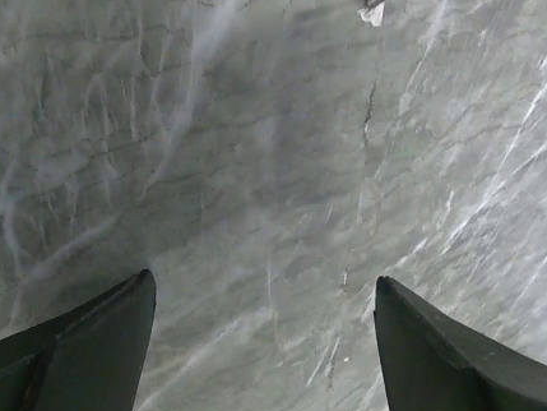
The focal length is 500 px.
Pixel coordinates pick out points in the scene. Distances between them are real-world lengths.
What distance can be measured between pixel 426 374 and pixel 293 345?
0.390 ft

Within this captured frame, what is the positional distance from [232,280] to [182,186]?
4.4 cm

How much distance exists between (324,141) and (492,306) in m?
0.195

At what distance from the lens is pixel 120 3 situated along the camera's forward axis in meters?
0.110

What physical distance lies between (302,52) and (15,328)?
0.110m

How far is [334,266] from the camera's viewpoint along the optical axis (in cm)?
19.5

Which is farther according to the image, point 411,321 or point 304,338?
point 304,338

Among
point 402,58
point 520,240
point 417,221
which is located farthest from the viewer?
point 520,240

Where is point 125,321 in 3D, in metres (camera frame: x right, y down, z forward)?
(-0.037, 0.029, 0.125)

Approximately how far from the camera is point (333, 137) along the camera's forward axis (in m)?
0.161

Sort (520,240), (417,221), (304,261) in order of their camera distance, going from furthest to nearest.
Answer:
1. (520,240)
2. (417,221)
3. (304,261)

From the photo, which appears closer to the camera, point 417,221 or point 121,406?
point 121,406

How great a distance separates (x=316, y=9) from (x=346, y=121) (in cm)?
3.8

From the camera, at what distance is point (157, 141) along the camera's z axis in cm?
13.1

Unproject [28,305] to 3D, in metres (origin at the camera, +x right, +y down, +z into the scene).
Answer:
(-0.067, 0.027, 0.135)

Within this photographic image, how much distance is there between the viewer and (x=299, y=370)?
0.221 meters

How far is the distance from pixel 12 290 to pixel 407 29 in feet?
0.445

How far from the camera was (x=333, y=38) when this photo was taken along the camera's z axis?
14.2 centimetres

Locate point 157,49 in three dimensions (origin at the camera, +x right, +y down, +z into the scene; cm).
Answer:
(-2.7, -3.7, 11.9)

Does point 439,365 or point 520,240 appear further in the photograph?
point 520,240

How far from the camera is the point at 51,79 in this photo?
0.363ft

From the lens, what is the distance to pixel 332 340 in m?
0.222

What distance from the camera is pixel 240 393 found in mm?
207
